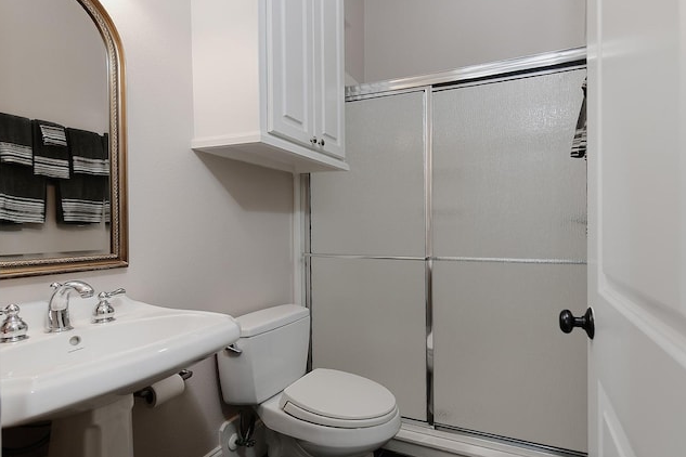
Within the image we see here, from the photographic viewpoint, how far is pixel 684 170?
0.36m

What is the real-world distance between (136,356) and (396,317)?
1443 mm

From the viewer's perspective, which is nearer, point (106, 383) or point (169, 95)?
point (106, 383)

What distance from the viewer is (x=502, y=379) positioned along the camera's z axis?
1.81 meters

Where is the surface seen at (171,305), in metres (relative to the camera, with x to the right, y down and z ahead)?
(-0.60, 0.27, 1.37)

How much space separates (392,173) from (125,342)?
1.42 metres

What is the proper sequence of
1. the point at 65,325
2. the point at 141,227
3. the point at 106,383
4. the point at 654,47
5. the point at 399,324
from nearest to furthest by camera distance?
the point at 654,47
the point at 106,383
the point at 65,325
the point at 141,227
the point at 399,324

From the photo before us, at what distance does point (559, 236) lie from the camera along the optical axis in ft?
5.60

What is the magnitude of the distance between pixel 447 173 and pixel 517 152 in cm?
32

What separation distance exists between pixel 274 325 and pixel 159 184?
71cm

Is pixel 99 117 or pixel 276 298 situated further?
pixel 276 298

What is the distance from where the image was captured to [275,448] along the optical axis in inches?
65.5

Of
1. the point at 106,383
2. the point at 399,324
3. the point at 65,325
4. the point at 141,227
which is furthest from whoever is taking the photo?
the point at 399,324

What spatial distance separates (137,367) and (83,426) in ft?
1.04

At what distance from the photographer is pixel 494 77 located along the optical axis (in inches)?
71.6

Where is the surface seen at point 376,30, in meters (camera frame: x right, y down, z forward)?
(0.23, -1.38, 2.72)

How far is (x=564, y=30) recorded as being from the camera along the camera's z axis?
2.26 m

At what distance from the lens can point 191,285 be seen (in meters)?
1.45

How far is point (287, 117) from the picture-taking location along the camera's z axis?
1449mm

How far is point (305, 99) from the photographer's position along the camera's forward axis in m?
1.56

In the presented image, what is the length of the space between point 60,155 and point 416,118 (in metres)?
1.50

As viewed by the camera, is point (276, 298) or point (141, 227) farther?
point (276, 298)

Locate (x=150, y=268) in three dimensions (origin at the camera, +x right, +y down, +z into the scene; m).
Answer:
(-0.64, 0.13, 1.30)
